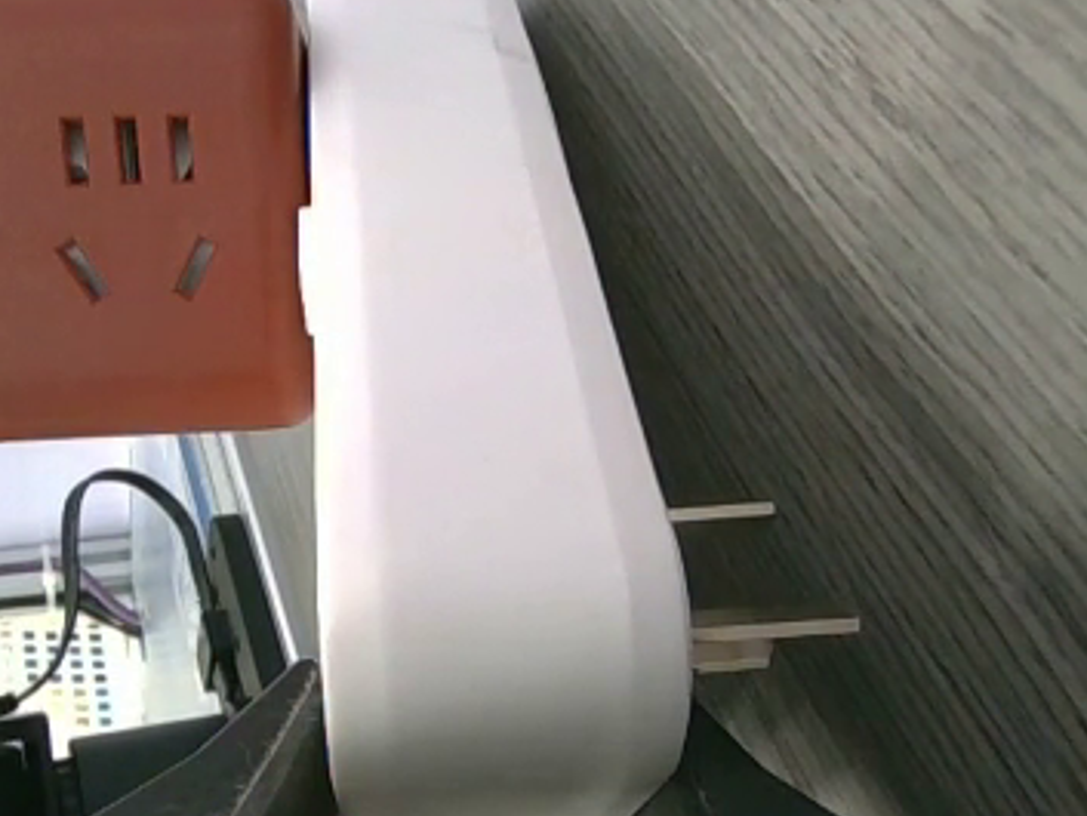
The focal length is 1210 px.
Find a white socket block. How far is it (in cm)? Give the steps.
Position in the image: (497, 555)
Endpoints: (317, 453), (640, 437)
Span in pixels = √((640 − 317)² + (453 − 437)²) = 323 px
Actual span ≈ 3.0 cm
Distance = focal length × actual span / span in pixels = 1210 × 3.0 / 323 = 11.2 cm
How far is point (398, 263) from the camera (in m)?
0.130
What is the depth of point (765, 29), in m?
0.134
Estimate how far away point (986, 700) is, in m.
0.115
